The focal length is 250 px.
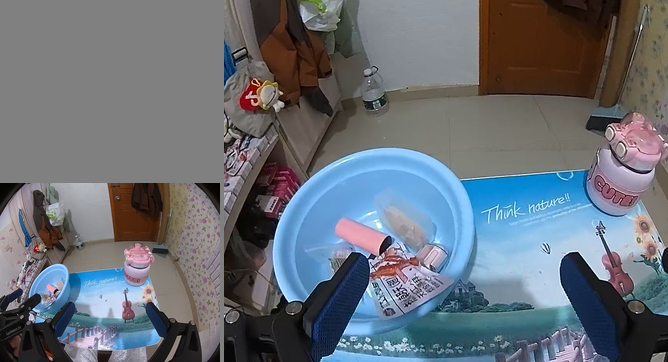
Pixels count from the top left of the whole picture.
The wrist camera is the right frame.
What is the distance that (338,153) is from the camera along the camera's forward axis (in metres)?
1.365

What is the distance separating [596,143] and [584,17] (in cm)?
77.3

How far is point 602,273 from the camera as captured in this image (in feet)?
0.929

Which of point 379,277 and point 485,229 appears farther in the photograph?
point 485,229

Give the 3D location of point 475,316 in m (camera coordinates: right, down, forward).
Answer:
(0.034, 0.167, 0.271)

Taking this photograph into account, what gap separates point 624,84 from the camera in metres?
1.236

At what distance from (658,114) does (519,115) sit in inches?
34.88

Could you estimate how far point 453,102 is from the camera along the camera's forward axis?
161.4cm

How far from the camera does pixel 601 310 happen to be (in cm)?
6.2

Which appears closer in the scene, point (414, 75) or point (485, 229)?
point (485, 229)

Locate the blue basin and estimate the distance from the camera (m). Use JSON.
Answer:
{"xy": [320, 193], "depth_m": 0.332}

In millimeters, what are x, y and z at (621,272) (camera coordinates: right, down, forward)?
(253, 135, 278)

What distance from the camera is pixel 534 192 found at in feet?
1.300

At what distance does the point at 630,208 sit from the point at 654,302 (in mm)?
160

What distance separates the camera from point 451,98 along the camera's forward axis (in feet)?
5.408

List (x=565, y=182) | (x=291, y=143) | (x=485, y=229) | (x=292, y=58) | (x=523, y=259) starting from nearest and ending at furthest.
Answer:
(x=523, y=259) → (x=485, y=229) → (x=565, y=182) → (x=292, y=58) → (x=291, y=143)

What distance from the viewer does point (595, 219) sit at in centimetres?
34.8

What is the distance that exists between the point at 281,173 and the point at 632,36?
2.079m

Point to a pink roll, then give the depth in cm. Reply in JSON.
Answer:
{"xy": [360, 232], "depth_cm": 33.4}
